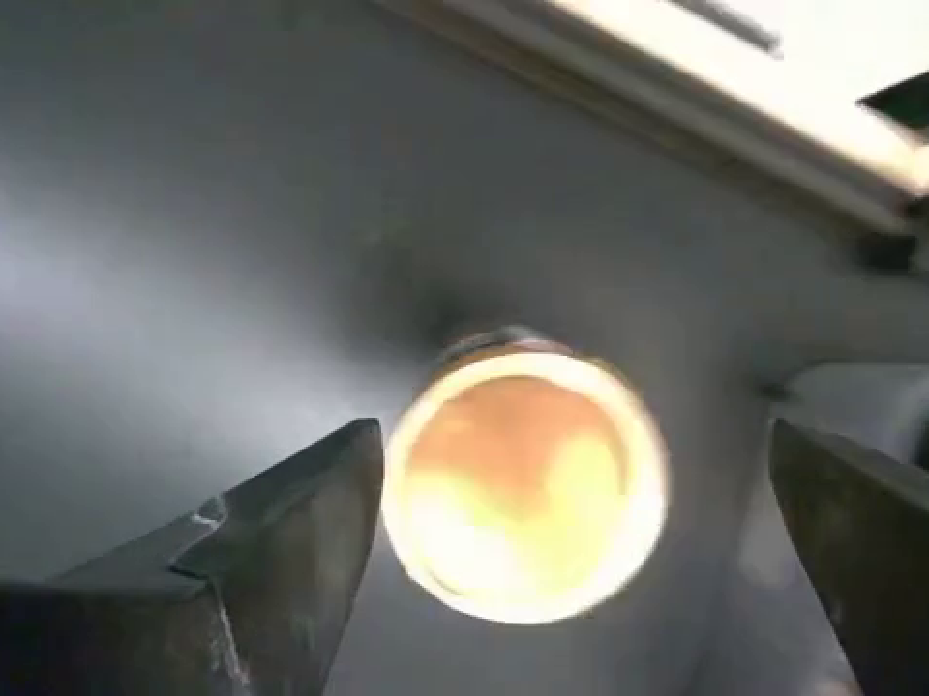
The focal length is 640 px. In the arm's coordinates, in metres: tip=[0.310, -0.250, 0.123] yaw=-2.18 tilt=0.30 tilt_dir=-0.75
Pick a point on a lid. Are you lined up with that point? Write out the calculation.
Lid: pixel (527, 474)
Spot straight below the gripper: (575, 421)
Offset right in the picture ~ -0.010 m
Offset up in the picture ~ -0.013 m
Picture right, in the arm's axes = (cos(yaw), sin(yaw)) = (cos(-2.18), sin(-2.18)) = (-0.572, -0.820)
Picture up, in the arm's axes = (-sin(yaw), cos(yaw)) = (0.820, -0.572)
Move = offset right * picture right + offset up * picture up = -0.010 * (-0.572, -0.820) + (-0.013) * (0.820, -0.572) = (-0.005, 0.016) m
Goal = tip + move = (0.310, -0.250) + (-0.005, 0.016) = (0.305, -0.234) m
Distance to move = sqrt((-0.005)**2 + 0.016**2) = 0.017 m
Lined up (within 0.02 m)? 0.017 < 0.02, so yes
